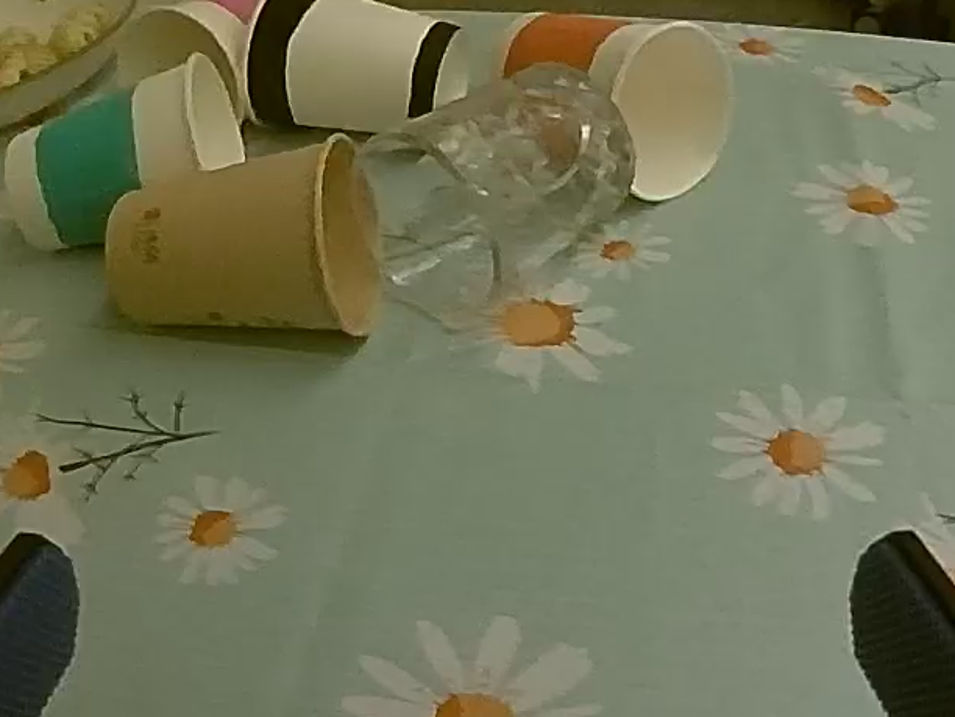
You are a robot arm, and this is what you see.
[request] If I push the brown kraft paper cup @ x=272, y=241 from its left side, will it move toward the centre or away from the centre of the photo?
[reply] toward the centre
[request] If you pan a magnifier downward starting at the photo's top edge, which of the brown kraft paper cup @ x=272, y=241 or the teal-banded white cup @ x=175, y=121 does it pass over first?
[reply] the teal-banded white cup
